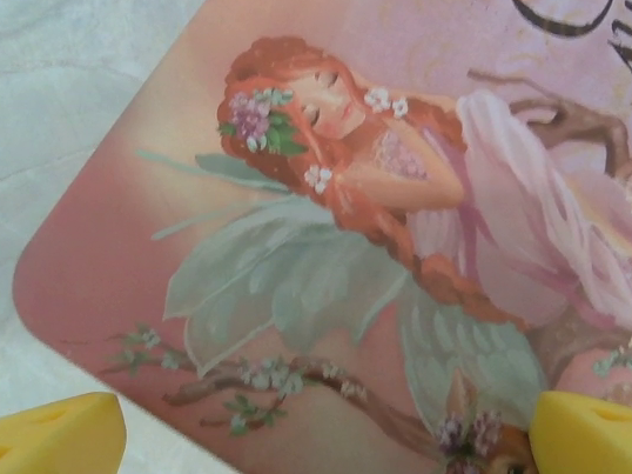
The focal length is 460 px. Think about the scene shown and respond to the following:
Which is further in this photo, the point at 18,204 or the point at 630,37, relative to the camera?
the point at 18,204

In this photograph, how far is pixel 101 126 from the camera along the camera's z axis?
19.2 cm

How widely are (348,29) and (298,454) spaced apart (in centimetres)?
9.4

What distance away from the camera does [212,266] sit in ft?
0.322

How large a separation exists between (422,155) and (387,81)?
0.019 meters

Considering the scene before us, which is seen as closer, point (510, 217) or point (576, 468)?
point (576, 468)

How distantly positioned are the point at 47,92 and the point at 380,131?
0.160 metres

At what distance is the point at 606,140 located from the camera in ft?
0.339

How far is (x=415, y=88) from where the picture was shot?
0.343ft

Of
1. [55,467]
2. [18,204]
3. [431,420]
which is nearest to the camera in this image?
[55,467]

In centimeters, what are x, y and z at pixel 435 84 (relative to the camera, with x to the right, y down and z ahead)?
(2.7, -3.5, 10.5)

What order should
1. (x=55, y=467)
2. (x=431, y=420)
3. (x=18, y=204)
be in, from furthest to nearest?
(x=18, y=204) → (x=431, y=420) → (x=55, y=467)

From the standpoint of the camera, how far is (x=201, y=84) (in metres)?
0.105

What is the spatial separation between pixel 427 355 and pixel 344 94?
0.060 m

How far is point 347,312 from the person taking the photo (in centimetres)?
9.7

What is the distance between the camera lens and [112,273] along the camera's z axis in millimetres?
98

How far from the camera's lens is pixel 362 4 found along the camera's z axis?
0.354 ft

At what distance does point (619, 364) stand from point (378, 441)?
54mm

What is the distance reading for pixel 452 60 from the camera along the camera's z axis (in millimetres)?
105

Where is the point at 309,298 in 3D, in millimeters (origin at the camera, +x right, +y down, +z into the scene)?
(-1, 13, 97)

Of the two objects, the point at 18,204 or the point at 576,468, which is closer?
the point at 576,468

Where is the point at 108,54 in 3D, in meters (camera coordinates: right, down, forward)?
(-0.088, -0.077, 0.197)

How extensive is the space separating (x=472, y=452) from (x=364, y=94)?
0.080 m
